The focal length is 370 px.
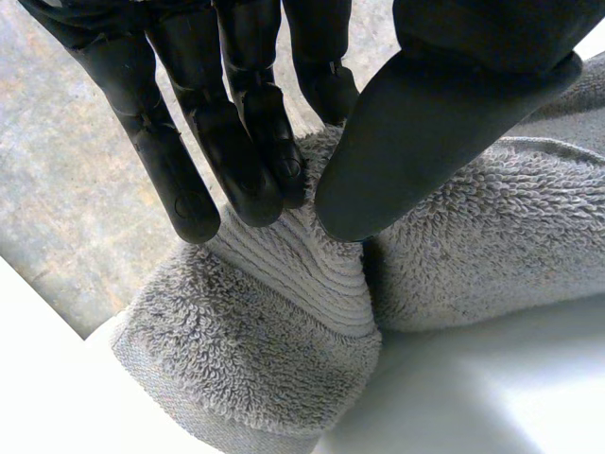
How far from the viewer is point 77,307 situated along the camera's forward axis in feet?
2.25

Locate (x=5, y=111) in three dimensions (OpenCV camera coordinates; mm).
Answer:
(-483, -193, 595)

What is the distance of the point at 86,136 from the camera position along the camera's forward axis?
2.072ft

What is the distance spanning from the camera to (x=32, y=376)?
533mm

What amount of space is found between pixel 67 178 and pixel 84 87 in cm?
15.7

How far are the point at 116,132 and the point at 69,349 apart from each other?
38.4cm

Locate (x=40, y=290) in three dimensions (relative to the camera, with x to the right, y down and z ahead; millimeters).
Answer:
(-475, 110, 663)

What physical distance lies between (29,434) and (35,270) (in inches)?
11.80

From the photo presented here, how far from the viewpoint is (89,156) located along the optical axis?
0.64 metres

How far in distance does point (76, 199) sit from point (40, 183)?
59mm

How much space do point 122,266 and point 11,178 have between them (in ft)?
0.75

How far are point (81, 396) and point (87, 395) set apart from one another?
12mm

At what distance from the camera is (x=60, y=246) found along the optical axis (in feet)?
2.16

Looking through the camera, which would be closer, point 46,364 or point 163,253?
point 46,364

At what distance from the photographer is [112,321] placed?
0.68 metres

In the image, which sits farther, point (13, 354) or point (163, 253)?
point (163, 253)

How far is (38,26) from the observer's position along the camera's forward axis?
0.58 metres

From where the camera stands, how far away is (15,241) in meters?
0.64

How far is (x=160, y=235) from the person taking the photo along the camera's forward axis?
2.286 ft

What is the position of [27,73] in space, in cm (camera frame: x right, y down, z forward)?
(-44.4, -25.3, 59.2)
